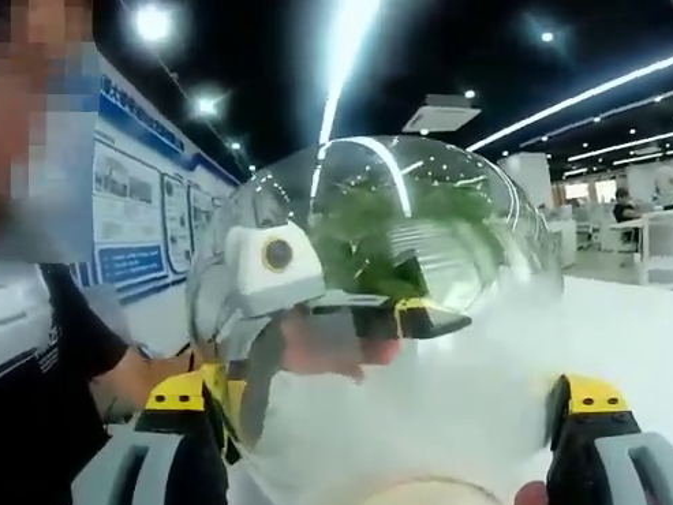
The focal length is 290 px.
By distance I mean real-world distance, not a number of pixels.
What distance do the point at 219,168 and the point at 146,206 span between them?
258.0 cm

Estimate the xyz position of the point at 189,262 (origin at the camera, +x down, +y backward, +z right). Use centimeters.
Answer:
(14.1, -317.1, -179.4)

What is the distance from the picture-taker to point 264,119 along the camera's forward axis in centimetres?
357.2

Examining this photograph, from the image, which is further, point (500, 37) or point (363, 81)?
point (363, 81)

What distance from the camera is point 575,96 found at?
8.145 feet

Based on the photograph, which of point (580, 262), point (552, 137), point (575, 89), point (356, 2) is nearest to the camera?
point (356, 2)

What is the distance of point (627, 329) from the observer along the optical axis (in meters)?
0.31

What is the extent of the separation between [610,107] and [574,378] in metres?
5.19

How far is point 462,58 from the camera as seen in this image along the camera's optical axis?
2329mm

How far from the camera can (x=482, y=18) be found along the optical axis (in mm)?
1682

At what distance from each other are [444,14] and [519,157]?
3639 mm

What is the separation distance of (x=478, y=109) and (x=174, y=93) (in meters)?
3.87

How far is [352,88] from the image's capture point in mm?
3051

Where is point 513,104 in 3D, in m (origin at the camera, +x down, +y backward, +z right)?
(-2.087, -3.078, 2.403)

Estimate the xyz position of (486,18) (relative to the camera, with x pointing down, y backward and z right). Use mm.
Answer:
(-2103, -1670, 1229)

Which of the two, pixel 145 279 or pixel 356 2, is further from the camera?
pixel 145 279

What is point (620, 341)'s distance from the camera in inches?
11.36

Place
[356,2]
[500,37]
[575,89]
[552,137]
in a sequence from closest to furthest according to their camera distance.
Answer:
[356,2] → [500,37] → [575,89] → [552,137]

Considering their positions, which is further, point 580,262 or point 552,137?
point 552,137

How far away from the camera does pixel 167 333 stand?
7.570ft

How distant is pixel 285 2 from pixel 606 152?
6149 millimetres

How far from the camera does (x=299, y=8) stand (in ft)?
5.62

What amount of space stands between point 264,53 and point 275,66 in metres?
0.23
